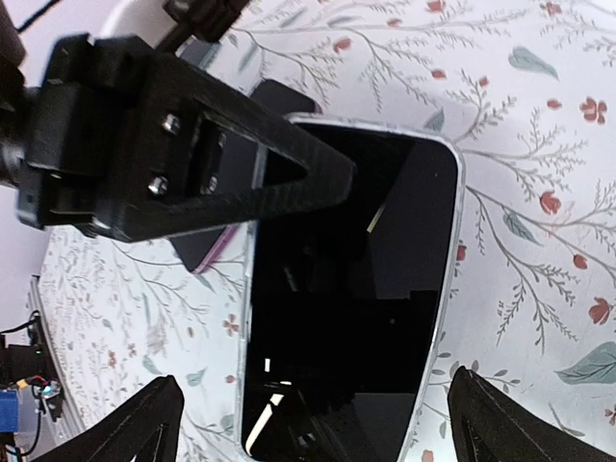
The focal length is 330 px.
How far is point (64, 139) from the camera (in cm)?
7.2
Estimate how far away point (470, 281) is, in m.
0.14
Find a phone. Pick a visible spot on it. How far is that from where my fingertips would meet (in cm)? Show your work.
Where the fingertips would meet: at (313, 397), depth ≈ 9.3 cm
Phone: at (349, 293), depth ≈ 11.4 cm
Forward = object depth - fingertip depth = 11.4 - 9.3 = 2.1 cm
Right of the fingertips ≈ 1.3 cm
Down from the fingertips ≈ -3.0 cm
Distance = √(forward² + right² + down²) = √(2.1² + 1.3² + (-3.0)²) = 3.9 cm
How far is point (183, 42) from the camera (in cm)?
12.1
